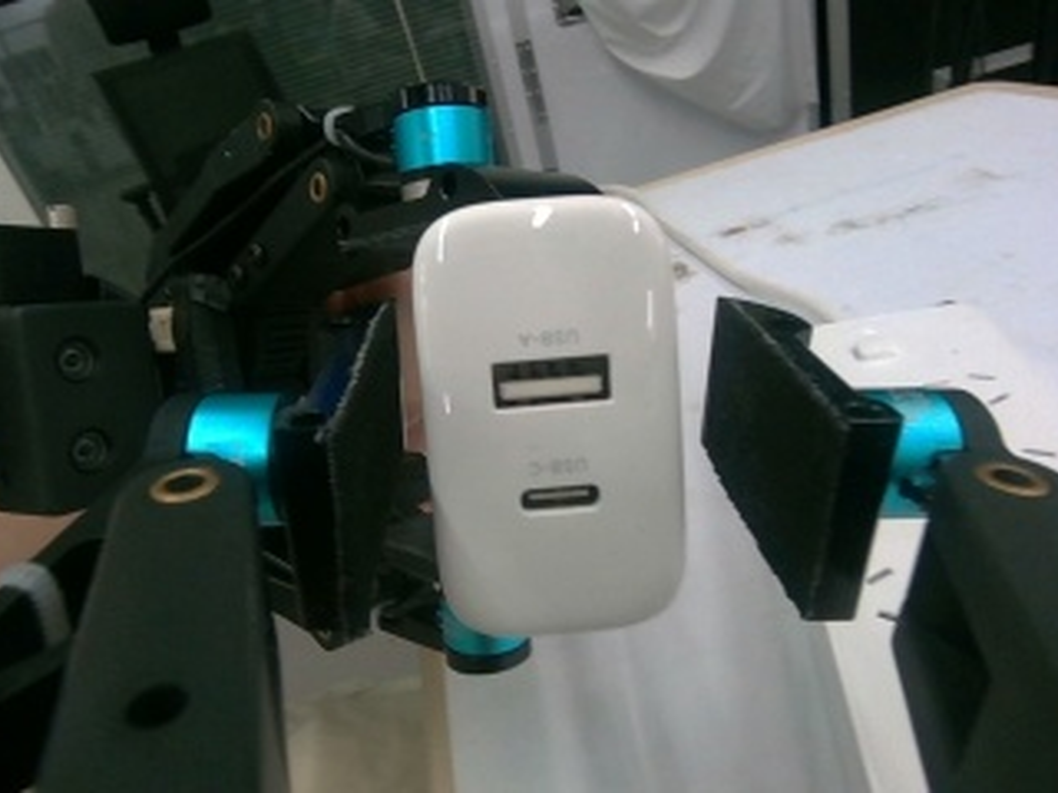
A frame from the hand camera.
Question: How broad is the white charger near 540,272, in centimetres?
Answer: 3.1 cm or so.

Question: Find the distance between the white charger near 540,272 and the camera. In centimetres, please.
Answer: The white charger near 540,272 sits about 8.5 cm away.

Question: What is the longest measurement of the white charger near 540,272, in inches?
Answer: It comes to about 2.1 in.

